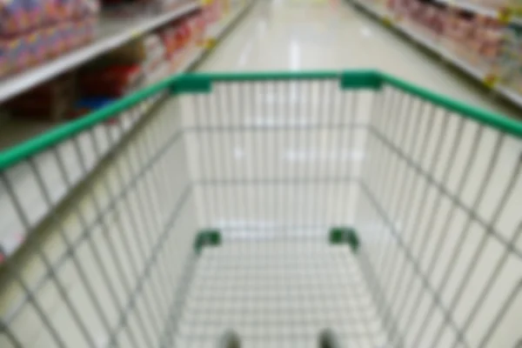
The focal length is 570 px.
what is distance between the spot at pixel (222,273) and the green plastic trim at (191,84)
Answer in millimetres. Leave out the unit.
422

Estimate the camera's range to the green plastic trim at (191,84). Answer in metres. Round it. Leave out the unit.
1.12

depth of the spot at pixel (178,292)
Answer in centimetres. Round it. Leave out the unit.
118

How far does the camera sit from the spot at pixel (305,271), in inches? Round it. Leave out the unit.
50

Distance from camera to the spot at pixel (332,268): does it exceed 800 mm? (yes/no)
Yes

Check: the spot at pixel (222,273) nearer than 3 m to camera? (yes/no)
Yes

